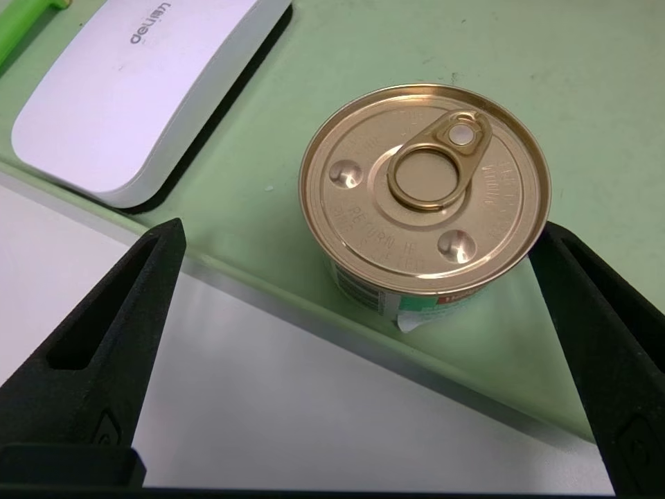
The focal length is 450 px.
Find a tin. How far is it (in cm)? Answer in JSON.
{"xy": [424, 190], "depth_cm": 11.3}
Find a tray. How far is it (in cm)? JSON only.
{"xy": [630, 104], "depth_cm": 16.5}
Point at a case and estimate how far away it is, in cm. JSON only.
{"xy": [138, 90], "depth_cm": 15.4}
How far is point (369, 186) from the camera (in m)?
0.12
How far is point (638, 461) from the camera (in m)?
0.07
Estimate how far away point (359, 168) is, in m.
0.12
